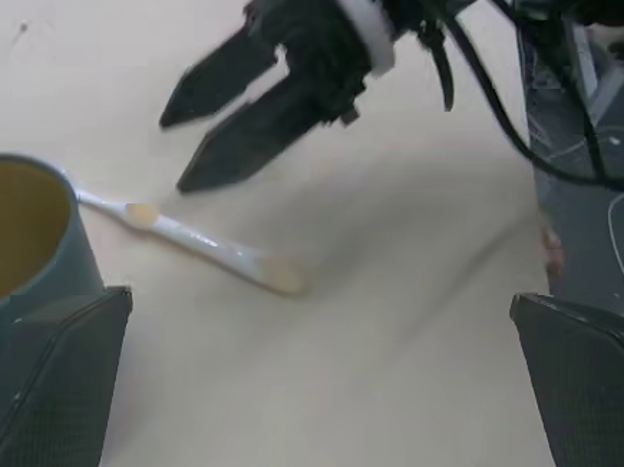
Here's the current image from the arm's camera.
Operator: Work out whether the spot at pixel 594,440 or the spot at pixel 30,33 is the more distant one.
Robot: the spot at pixel 30,33
Operator: Which would the camera see as farther away: the spot at pixel 9,413 or the spot at pixel 571,324?
Robot: the spot at pixel 571,324
Operator: How far is the spot at pixel 310,16 from where the picture was taken? Report lengths in inches. A rough figure will do.
Robot: 10 in
Operator: How far is the spot at pixel 342,13 beyond the spot at pixel 565,436 as seen from the camera? Report lengths in inches. A rough figure will do.
Robot: 7 in
Operator: Between the spot at pixel 9,413 and the spot at pixel 594,440, how far is it? Report lengths in inches. A rough figure will do.
Robot: 3 in
Operator: Let me check the distance from the spot at pixel 571,324 to the spot at pixel 342,13. Report lengths in inches. A rough figure will do.
Robot: 8 in
Operator: How far off is the spot at pixel 565,436 from the spot at pixel 310,16? Report lengths in inches. A rough figure will do.
Robot: 8 in
